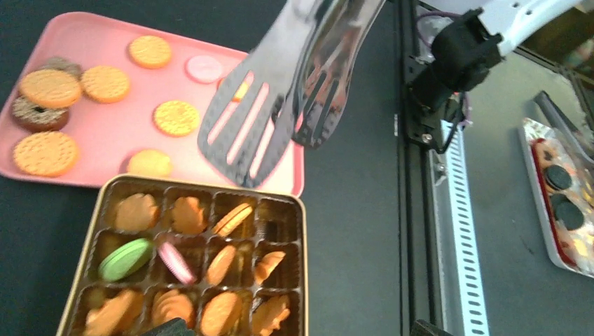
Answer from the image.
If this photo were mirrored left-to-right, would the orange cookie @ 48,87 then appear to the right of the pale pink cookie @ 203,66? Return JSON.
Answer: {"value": "yes"}
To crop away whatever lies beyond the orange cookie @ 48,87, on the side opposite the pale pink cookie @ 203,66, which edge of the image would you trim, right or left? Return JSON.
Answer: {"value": "left"}
